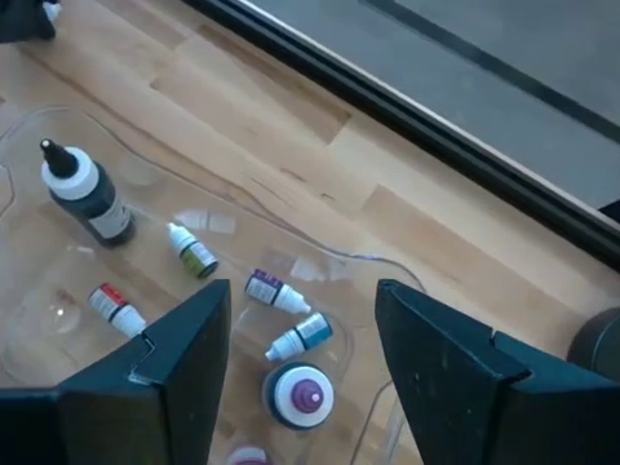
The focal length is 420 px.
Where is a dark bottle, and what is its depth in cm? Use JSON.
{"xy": [75, 178], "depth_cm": 23.7}
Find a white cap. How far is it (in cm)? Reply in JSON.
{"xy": [291, 302], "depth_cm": 30.5}
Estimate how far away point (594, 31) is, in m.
1.582
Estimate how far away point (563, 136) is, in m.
1.420
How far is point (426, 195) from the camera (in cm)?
36.0
